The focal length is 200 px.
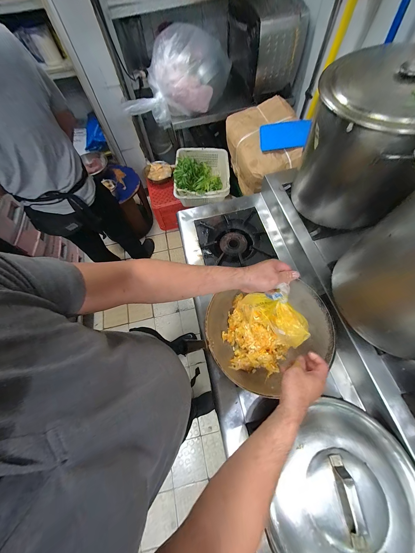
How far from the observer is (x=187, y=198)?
1.274 meters

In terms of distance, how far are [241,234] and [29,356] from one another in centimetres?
87.2

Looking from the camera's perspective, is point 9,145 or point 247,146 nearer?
point 9,145

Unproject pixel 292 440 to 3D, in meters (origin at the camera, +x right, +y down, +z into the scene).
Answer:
(0.157, 0.303, 0.362)

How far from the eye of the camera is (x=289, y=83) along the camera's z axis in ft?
4.406

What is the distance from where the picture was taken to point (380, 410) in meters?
0.587

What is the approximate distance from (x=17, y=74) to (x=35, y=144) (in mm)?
199

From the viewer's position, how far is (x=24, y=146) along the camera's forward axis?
75.8 centimetres

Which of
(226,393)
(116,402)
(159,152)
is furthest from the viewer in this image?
(159,152)

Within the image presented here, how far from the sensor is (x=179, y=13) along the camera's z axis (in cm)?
147.0

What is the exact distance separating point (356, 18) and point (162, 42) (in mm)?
1039

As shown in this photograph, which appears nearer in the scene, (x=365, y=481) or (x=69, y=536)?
(x=69, y=536)

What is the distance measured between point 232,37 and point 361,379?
2542mm

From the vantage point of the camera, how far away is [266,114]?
4.037ft

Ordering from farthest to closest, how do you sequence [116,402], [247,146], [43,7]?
[43,7]
[247,146]
[116,402]

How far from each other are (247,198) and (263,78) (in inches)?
38.40

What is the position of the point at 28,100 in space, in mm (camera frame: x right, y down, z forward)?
(-637, -625, 695)

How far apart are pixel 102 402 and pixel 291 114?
161.7 centimetres

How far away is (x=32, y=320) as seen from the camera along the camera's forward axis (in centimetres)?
20.8

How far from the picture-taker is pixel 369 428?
1.633 ft

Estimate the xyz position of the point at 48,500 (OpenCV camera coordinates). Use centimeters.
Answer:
(-12.3, 17.3, 15.1)

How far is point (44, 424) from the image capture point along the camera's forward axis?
0.177 m

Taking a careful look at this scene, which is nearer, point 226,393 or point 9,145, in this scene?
point 226,393
